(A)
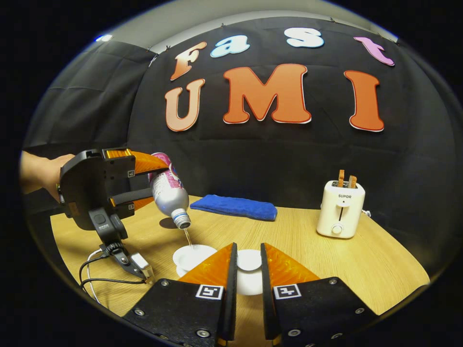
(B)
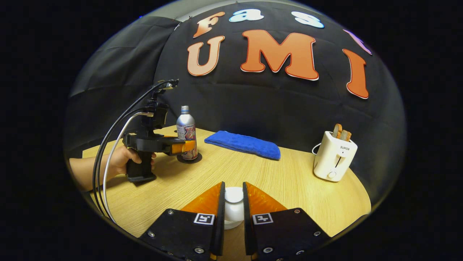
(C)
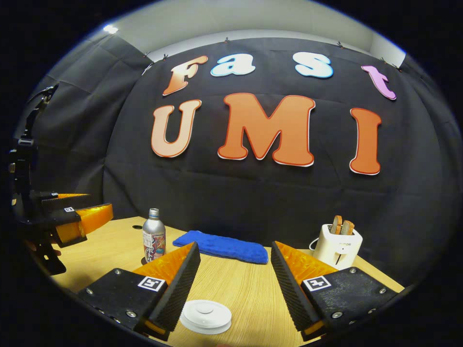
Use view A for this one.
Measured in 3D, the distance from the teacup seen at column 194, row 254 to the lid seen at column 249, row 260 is 157 mm.
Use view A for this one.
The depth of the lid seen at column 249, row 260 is 110 mm.
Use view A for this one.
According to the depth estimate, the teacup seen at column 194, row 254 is 223 mm from the camera.
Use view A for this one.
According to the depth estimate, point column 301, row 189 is 546 mm from the camera.
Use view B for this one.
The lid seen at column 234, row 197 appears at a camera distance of 109 mm.
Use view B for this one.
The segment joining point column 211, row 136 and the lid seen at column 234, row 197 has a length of 464 mm.
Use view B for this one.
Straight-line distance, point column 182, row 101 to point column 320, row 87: 802 mm.
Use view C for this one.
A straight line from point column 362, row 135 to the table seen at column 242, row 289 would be 651 mm long.
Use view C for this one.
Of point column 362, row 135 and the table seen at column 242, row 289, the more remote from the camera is point column 362, row 135.
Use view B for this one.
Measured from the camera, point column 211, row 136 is 557 mm away.
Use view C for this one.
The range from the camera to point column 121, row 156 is 768 mm.
